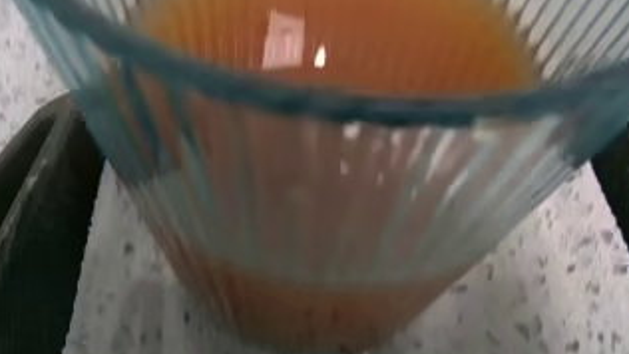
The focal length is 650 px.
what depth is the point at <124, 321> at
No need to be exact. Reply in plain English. The camera is 143 millimeters from the point at <124, 321>.
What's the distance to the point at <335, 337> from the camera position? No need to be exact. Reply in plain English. The camera is 123 millimeters from the point at <335, 337>.
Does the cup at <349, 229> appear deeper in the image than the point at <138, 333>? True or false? False.
